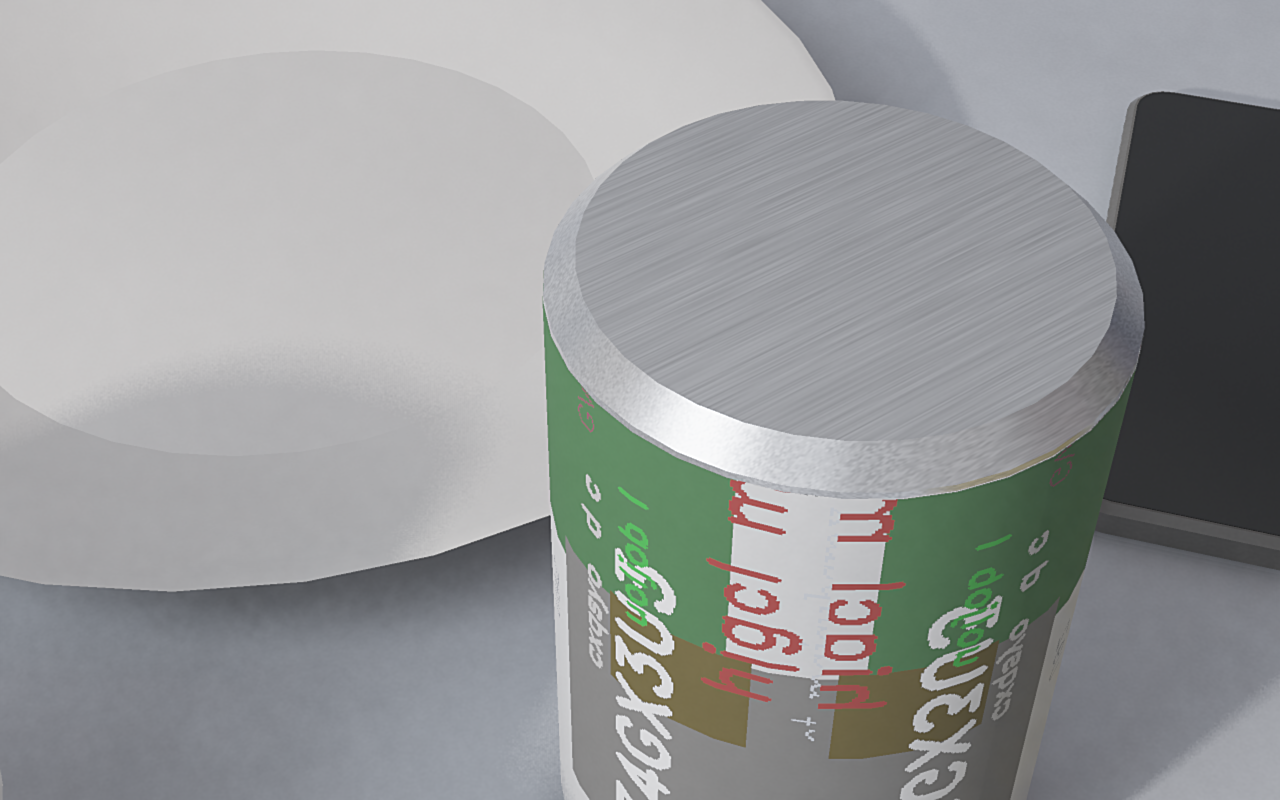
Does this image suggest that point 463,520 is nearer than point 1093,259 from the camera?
No

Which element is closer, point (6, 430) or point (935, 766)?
point (935, 766)

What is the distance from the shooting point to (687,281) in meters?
0.224

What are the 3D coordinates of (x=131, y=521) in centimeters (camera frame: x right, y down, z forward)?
(-8.9, 2.1, 32.5)

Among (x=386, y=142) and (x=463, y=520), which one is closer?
(x=463, y=520)

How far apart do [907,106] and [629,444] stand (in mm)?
251

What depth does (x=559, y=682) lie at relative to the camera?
27.6 cm

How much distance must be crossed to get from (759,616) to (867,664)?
15 millimetres

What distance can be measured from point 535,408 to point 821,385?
0.491 ft

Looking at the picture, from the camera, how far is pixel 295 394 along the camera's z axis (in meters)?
0.365

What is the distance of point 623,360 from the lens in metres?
0.214

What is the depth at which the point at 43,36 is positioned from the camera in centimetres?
44.4

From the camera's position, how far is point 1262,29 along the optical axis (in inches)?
18.54

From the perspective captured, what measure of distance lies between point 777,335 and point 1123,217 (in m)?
0.206

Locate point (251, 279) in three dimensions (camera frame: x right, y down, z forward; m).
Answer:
(-0.081, -0.025, 0.390)

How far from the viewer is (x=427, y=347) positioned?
1.230 ft

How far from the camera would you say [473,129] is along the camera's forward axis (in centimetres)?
43.0
